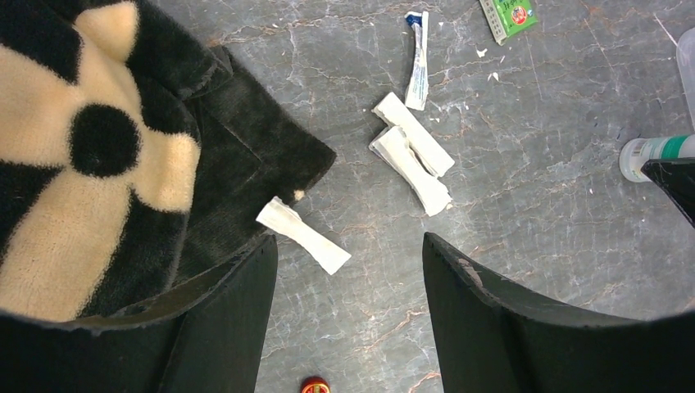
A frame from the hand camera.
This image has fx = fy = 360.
Were the white bottle at 642,149 exchanged with an item placed at the very middle of the picture, in which direction, right or left, would the white bottle at 642,149 be carried?

left

Would you be wrong to say the white bottle at 642,149 is in neither the centre nor the right of the picture?

yes

